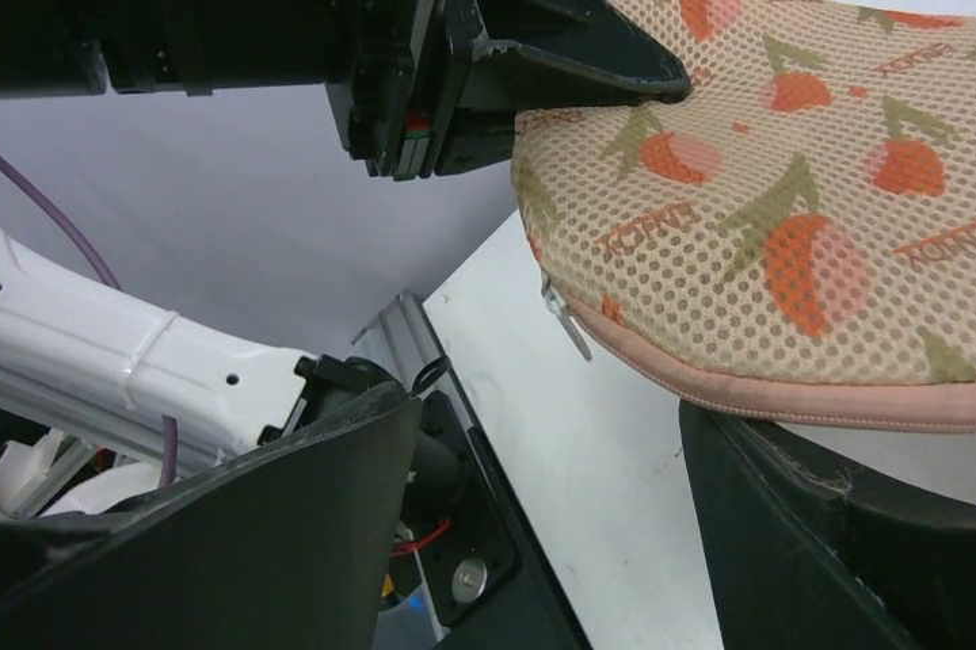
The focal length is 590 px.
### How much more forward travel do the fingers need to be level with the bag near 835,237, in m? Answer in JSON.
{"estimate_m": 0.016}

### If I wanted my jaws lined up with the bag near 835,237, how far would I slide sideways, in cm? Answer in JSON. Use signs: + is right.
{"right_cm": 6.4}

